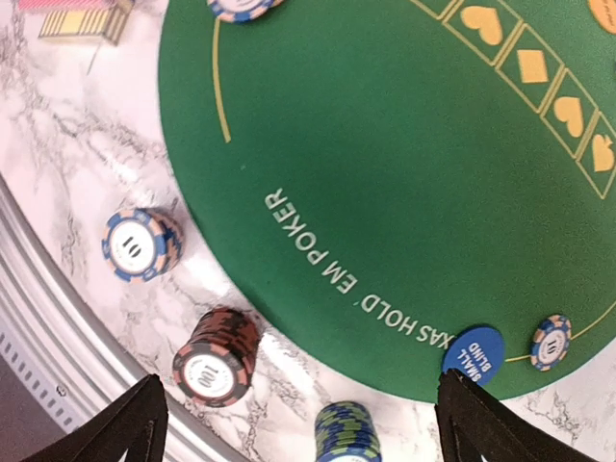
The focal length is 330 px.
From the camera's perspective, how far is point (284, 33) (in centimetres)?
17.2

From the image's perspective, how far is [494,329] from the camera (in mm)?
190

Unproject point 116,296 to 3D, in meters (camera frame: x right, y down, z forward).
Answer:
(-0.121, 0.045, 0.193)

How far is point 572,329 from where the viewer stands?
0.191 m

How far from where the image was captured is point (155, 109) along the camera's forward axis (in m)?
0.180

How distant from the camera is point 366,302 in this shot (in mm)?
189

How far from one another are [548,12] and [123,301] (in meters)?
0.371

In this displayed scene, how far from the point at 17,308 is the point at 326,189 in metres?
0.262

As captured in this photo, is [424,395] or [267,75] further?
[424,395]

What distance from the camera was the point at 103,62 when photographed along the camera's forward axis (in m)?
0.176

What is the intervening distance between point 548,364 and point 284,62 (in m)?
0.279

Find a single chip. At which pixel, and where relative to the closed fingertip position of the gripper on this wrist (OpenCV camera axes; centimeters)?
[551, 342], offset (18.3, 3.1, 9.2)

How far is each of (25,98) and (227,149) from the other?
0.177 meters

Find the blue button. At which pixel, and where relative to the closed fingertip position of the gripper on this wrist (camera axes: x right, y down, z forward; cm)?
(473,350), offset (11.3, 2.9, 9.5)

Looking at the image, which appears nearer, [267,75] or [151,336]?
[267,75]

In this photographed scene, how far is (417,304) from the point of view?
18.9cm

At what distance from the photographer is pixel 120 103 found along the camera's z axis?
0.179 meters

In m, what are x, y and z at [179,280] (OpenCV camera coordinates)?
(-0.073, 0.032, 0.191)
